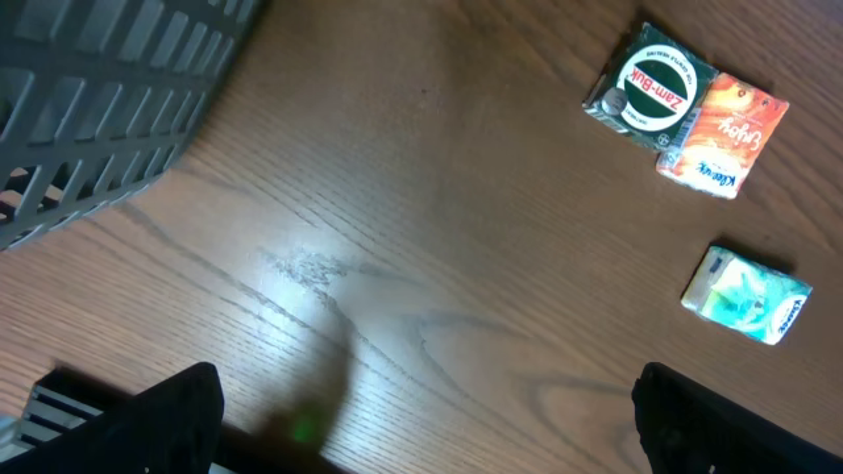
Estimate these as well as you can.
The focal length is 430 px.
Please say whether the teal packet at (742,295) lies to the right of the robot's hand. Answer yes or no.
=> Yes
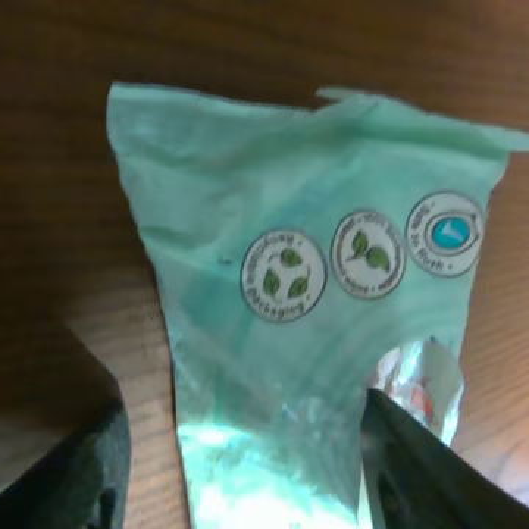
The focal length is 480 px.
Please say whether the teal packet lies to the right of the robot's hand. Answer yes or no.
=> Yes
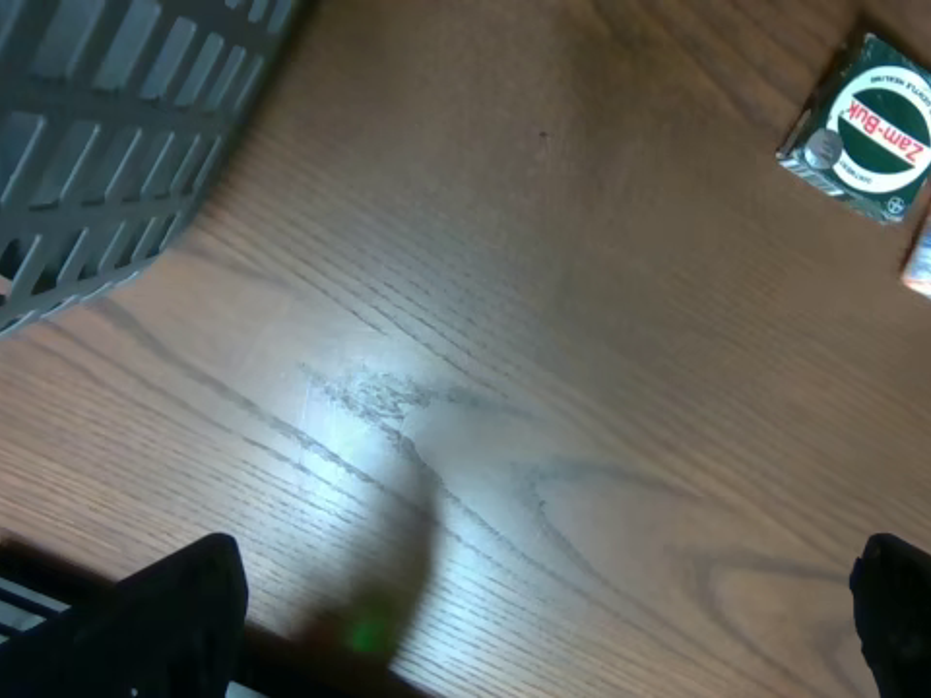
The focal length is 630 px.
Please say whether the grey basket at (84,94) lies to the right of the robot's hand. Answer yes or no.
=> No
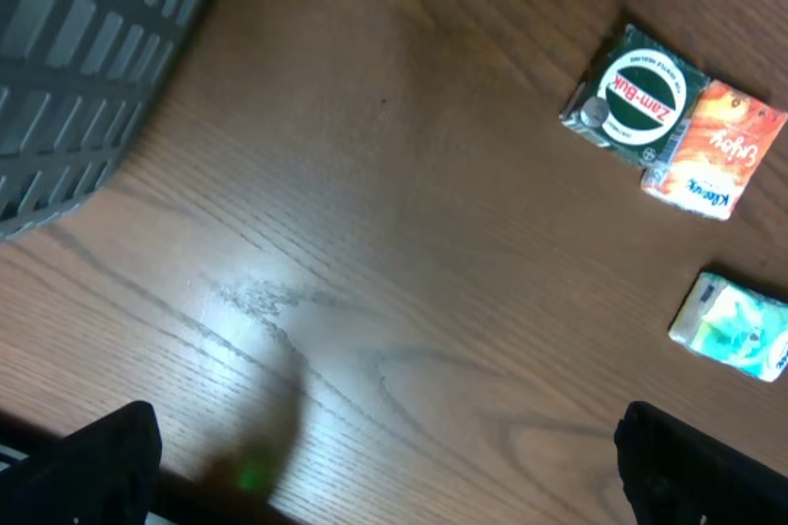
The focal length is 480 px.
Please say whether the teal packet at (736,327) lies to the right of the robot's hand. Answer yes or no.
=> Yes
